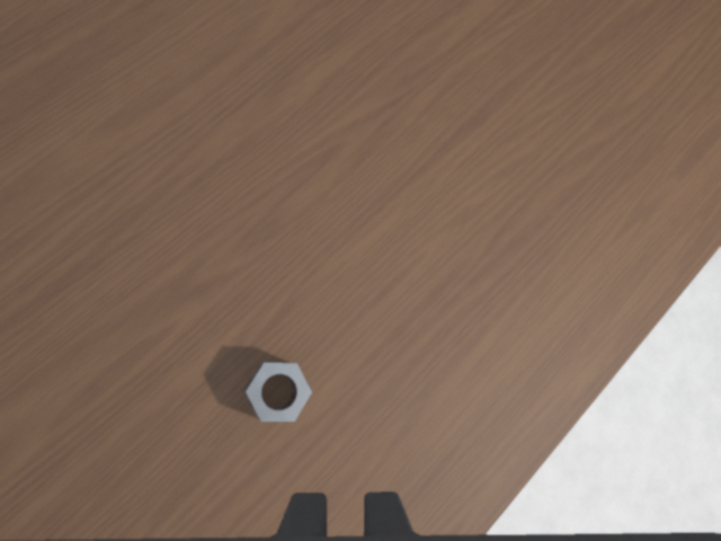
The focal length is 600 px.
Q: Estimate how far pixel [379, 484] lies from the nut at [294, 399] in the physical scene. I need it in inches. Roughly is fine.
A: 4 inches
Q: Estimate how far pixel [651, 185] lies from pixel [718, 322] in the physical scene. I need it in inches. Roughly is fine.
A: 46 inches
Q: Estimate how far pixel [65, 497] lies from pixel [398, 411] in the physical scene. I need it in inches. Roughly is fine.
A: 9 inches
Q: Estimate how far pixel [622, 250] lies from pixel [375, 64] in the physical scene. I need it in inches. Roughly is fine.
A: 10 inches
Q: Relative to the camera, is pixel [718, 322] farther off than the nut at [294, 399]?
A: yes
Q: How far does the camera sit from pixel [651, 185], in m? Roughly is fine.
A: 0.54 metres
